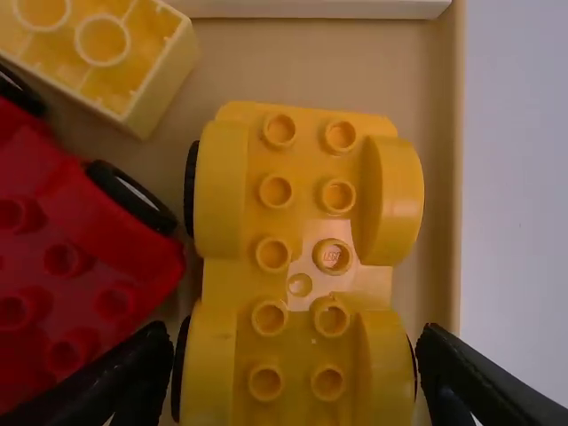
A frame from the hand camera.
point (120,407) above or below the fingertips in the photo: Below.
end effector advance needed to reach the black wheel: 8 millimetres.
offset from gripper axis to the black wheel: Left: 39 millimetres and up: 40 millimetres.
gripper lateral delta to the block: Left: 37 millimetres.
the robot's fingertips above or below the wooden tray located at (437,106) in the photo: Below.
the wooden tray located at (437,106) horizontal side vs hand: Right.
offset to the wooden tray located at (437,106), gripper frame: Right: 49 millimetres, up: 55 millimetres and forward: 51 millimetres.
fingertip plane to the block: 26 millimetres.
